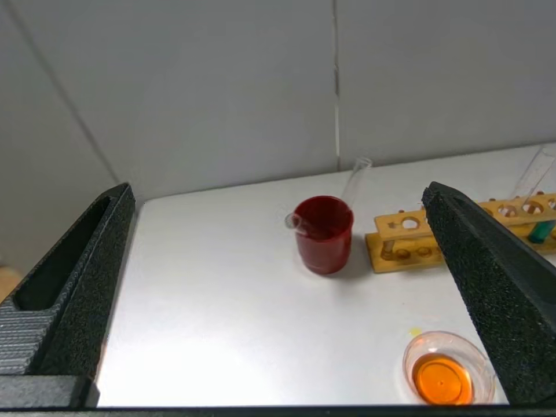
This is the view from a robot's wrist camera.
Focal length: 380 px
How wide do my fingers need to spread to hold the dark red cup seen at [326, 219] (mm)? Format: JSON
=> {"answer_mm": 73}
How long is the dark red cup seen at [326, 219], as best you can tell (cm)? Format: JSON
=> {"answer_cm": 11.1}
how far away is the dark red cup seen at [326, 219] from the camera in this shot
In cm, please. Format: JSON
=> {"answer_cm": 55.3}
